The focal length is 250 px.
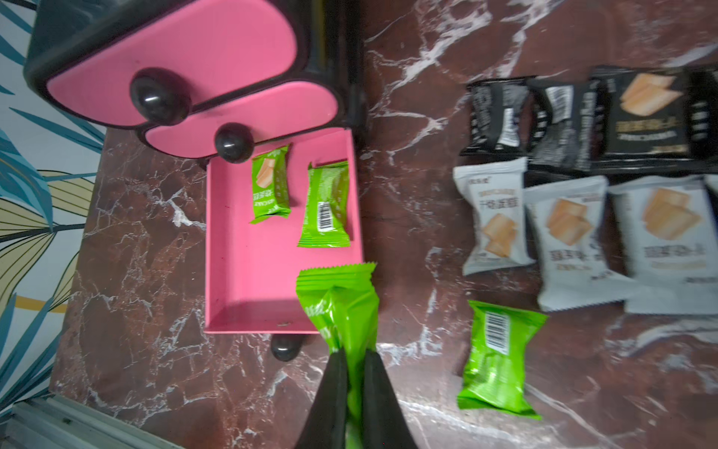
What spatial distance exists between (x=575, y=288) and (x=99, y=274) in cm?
59.4

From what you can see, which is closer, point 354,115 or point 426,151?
point 354,115

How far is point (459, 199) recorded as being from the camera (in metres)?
0.232

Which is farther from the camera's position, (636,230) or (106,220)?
(106,220)

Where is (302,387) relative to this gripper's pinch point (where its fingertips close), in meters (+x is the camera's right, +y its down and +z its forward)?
(-0.050, 0.105, 0.157)

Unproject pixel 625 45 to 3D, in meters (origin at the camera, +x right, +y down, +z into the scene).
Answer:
(0.226, -0.135, 0.208)

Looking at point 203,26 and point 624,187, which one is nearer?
point 203,26

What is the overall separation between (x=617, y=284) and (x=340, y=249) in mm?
208

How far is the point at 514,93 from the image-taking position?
0.206 meters

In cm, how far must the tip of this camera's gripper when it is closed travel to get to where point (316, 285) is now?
3.2

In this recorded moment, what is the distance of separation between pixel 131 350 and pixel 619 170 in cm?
55.7

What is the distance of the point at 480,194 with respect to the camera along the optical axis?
0.201 m

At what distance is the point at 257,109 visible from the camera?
19.2 cm

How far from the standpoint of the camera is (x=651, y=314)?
0.577 feet

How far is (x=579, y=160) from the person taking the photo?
0.624 feet

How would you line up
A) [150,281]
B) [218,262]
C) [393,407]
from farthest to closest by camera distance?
[150,281] → [218,262] → [393,407]

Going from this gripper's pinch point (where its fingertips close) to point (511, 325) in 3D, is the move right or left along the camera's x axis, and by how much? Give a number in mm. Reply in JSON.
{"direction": "right", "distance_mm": 114}

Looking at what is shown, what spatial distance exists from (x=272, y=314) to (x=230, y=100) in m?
0.192

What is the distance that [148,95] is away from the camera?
0.145 meters

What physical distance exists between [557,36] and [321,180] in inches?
9.69

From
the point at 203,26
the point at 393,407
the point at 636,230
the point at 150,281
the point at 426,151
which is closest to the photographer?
the point at 393,407

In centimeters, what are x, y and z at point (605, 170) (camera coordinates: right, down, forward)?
(18.9, -3.5, 18.7)

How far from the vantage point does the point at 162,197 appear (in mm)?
372

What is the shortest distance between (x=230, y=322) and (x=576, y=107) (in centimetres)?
35.5

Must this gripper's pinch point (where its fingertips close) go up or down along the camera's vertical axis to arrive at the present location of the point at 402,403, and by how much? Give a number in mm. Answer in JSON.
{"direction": "down", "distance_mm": 97}

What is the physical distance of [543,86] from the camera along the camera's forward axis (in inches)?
8.00

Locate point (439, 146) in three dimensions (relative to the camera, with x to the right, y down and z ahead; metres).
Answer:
(0.085, -0.068, 0.246)
